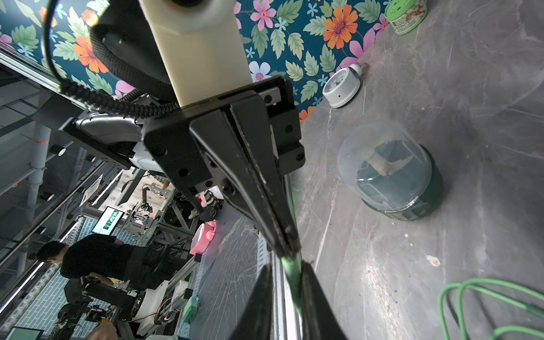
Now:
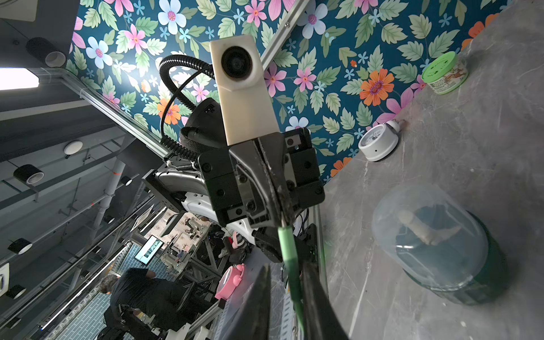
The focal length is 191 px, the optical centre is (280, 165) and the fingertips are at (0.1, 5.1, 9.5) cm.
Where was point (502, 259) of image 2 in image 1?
[440, 180]
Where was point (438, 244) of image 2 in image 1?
[393, 173]
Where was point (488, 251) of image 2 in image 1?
[431, 175]
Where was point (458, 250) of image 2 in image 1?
[409, 176]
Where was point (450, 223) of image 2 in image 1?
[405, 154]
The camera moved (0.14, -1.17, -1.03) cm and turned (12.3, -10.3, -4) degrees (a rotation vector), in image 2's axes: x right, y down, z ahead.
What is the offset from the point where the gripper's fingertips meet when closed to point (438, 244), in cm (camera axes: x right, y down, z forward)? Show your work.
Same point in image 1: (393, 173)
Lens distortion: small, but non-square pixels can throw off triangulation
Depth ~ 17.1 cm
Right of the camera ~ 14.1 cm
Down from the camera ~ 6.6 cm
From the fingertips = (right, down, depth) - fingertips = (14.1, 6.6, 17.1) - (0.1, 5.1, 9.5) = (14.0, 1.5, 7.6) cm
Would closing now pinch that exact spot? no
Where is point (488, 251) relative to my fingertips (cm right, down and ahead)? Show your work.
Same point in image 1: (431, 175)
Lens distortion: small, but non-square pixels can throw off triangulation
Depth ~ 17.3 cm
Right of the camera ~ 18.9 cm
Down from the camera ~ 7.4 cm
From the fingertips = (right, down, depth) - fingertips = (18.9, 7.4, 17.3) - (0.1, 5.1, 9.5) = (18.8, 2.3, 7.8) cm
Would closing now pinch that exact spot? no
